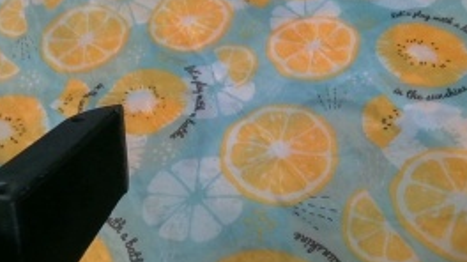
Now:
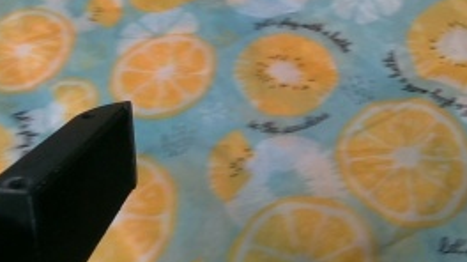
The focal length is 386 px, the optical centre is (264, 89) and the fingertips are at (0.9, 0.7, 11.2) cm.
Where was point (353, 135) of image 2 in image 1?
out of view
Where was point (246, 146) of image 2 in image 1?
[394, 107]
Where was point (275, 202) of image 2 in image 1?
[427, 151]
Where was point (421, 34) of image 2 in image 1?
out of view
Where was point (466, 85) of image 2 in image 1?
out of view
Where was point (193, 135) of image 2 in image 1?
[345, 95]
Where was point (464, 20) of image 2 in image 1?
out of view
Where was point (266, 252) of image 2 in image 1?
[425, 187]
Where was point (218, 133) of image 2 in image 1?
[367, 95]
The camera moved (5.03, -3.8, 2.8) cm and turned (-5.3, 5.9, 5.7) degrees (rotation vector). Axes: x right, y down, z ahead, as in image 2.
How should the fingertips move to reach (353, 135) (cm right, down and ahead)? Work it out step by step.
Same point in image 1: out of view, so can't triangulate
Estimated depth: about 15.8 cm
Right of the camera = (x - centre x) * depth / focal length = (353 - 264) * 15.8 / 386 = 3.6 cm
Down from the camera = (y - centre y) * depth / focal length = (135 - 89) * 15.8 / 386 = 1.9 cm
Offset = (right, down, depth) - fingertips = (3.6, 1.9, 15.8) - (0.9, 0.7, 11.2) = (2.7, 1.2, 4.6) cm
Would closing now pinch that exact spot? no
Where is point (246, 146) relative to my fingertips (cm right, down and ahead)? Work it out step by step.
Same point in image 1: (394, 107)
Lens distortion: small
Without the rotation = (394, 107) rotated by (5.3, -5.9, -5.7) degrees = (351, 61)
Parallax in x = 351 - 246 = 105 px
Pixels from centre = 351 - 264 = 87 px
Depth = (focal length * move right - pixels from centre * move ahead) / parallax = (386 * 5.03 - 87 * 2.8) / 105 = (1941.58 - 243.6) / 105 = 1697.98 / 105 = 16.2 cm
Right of the camera = (x - centre x) * depth / focal length = (246 - 264) * 16.2 / 386 = -0.8 cm
Down from the camera = (y - centre y) * depth / focal length = (146 - 89) * 16.2 / 386 = 2.4 cm
Offset = (right, down, depth) - fingertips = (-0.8, 2.4, 16.2) - (0.9, 0.7, 11.2) = (-1.7, 1.7, 5.0) cm
Would closing now pinch that exact spot? no
